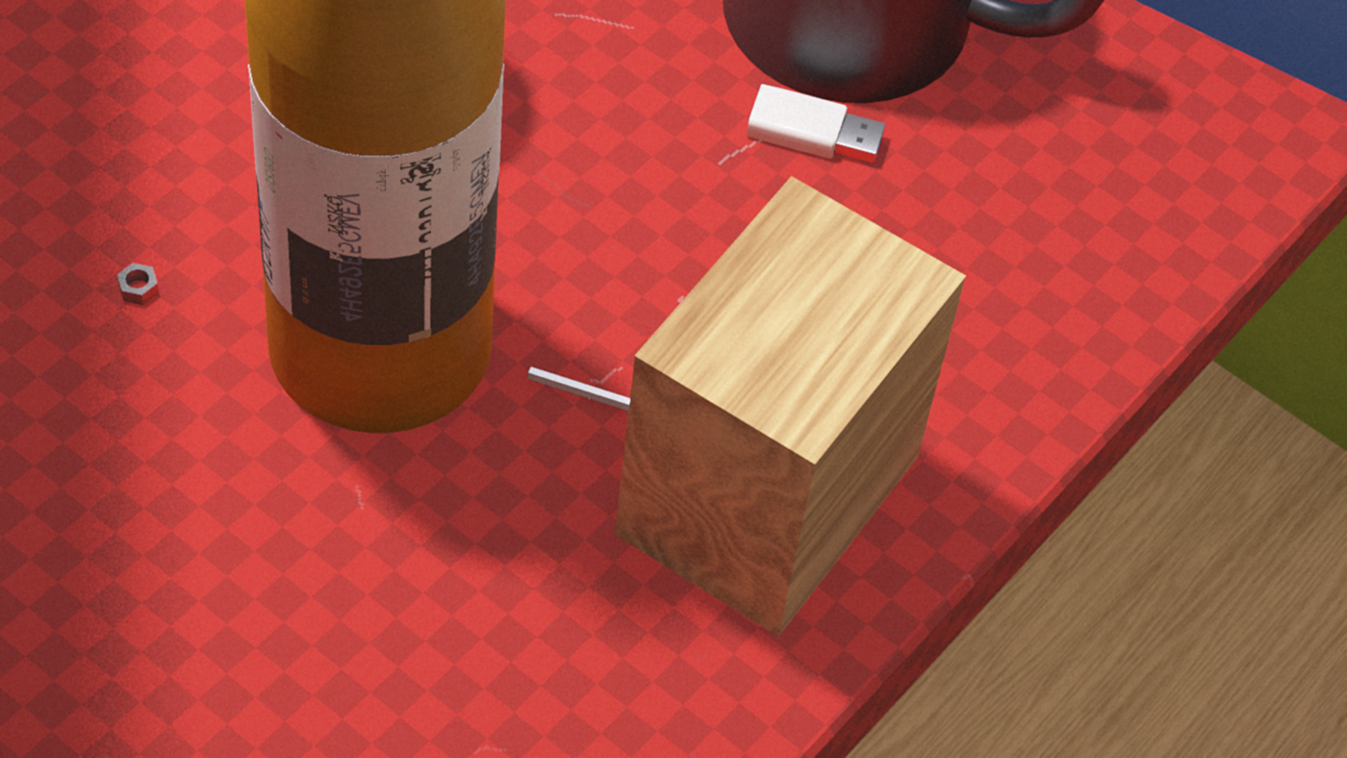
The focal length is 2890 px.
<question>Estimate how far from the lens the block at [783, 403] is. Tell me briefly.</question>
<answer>About 680 mm.</answer>
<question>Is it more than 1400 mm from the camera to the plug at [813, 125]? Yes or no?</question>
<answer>no</answer>
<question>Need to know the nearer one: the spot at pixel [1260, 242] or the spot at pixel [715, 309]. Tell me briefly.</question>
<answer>The spot at pixel [715, 309].</answer>
